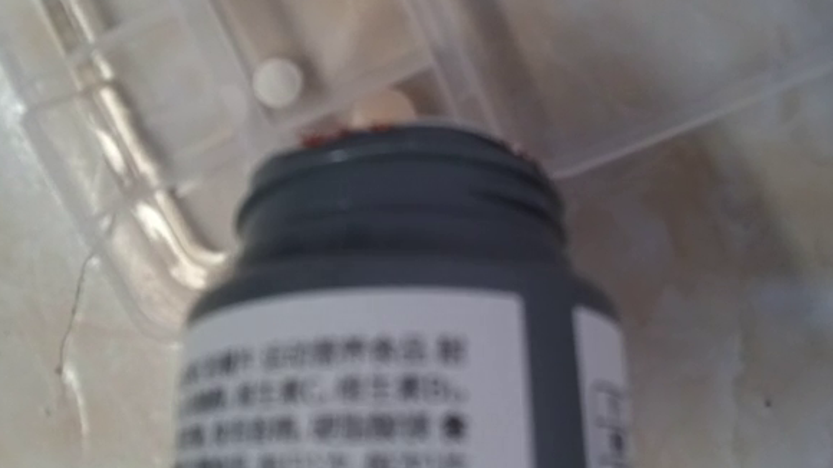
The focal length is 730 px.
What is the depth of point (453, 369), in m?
0.060
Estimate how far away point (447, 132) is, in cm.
7.8
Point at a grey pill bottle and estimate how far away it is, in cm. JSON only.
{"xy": [404, 249], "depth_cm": 6.7}
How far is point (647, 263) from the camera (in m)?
0.136
